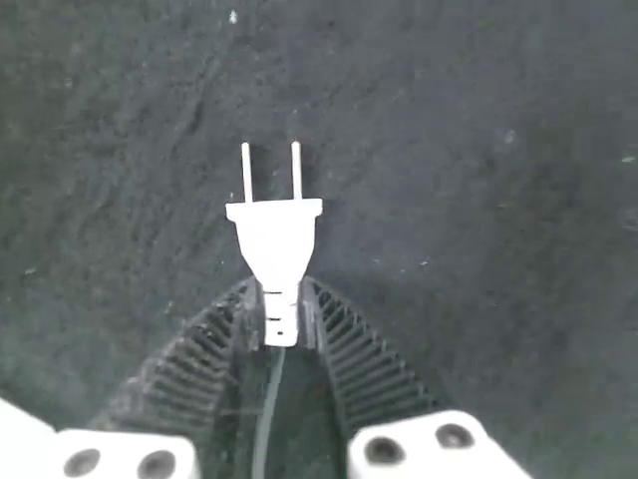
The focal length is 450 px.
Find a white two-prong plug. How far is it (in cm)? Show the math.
Location: (274, 234)
Endpoints: (237, 234), (313, 249)
Size in pixels = √((313 − 237)² + (249 − 234)²) = 77 px
True size ≈ 2.1 cm
Distance = focal length × true size / size in pixels = 450 × 2.1 / 77 = 12.3 cm
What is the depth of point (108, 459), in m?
0.069
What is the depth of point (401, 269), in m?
0.131
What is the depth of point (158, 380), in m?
0.087
